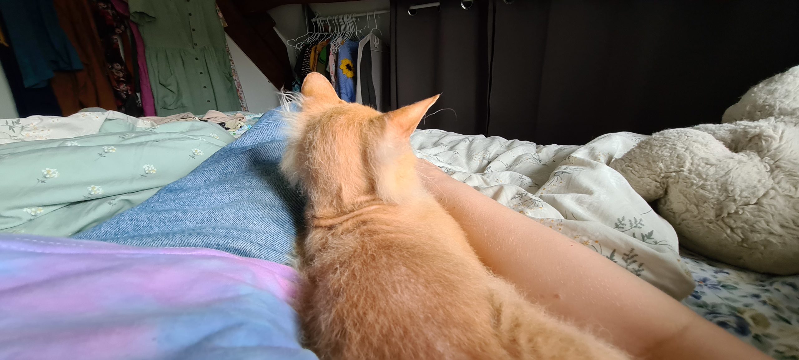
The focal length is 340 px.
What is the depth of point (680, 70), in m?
1.528
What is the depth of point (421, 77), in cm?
228.0
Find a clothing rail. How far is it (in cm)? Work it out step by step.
Location: (351, 14)
Endpoints: (311, 19), (388, 11)
Size in pixels = √((388 - 311)² + (19 - 11)²) = 77 px
Real size ≈ 55.0 cm
Depth = focal length × real size / size in pixels = 340 × 55.0 / 77 = 242.9 cm
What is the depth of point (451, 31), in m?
2.068
